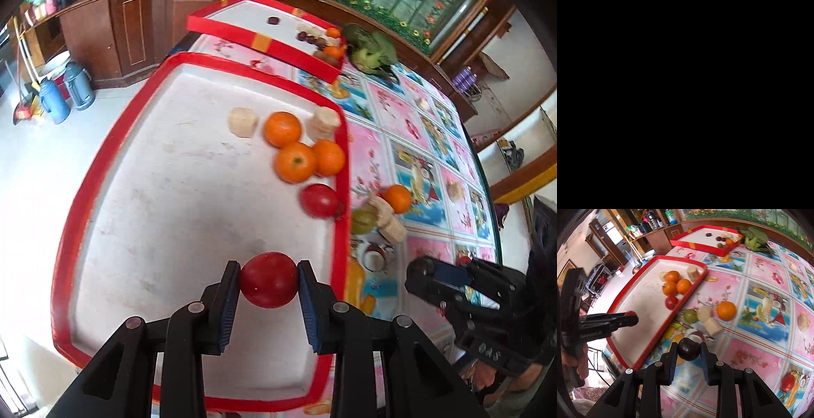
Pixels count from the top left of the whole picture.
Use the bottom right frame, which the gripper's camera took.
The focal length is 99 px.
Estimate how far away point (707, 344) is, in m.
0.17
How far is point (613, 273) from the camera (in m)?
2.62
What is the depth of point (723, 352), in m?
0.15
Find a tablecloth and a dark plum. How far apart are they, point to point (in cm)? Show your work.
Tablecloth: at (757, 350), depth ≈ 13.6 cm
Dark plum: at (688, 349), depth ≈ 10.5 cm
Offset in the image plane ≈ 12.3 cm
Depth offset = 13.6 − 10.5 = 3.1 cm
Distance = √(offset in the image plane² + depth offset²) = √(12.3² + 3.1²) = 12.7 cm
